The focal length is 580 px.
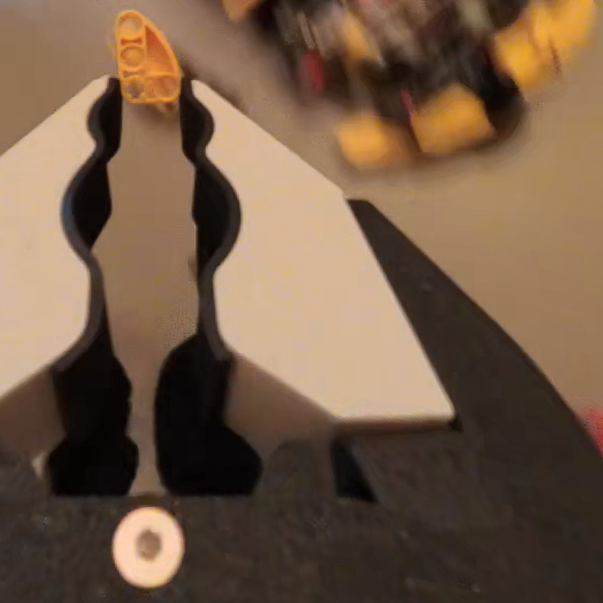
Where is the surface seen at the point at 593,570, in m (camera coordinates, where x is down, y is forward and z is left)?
(0.021, 0.067, -0.024)

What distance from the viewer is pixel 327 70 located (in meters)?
0.236

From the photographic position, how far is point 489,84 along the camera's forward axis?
20.9cm

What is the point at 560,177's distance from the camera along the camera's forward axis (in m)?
0.224

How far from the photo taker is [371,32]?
212 millimetres

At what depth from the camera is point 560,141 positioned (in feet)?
0.743

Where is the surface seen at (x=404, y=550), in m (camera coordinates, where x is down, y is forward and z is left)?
(0.019, 0.060, -0.007)

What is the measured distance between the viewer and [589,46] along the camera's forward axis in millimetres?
234

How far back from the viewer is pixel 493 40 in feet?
0.679

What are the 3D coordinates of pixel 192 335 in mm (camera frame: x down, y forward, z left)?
(10, 216, 41)

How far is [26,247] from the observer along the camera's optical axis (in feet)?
0.261

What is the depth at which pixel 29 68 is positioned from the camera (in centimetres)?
24.3
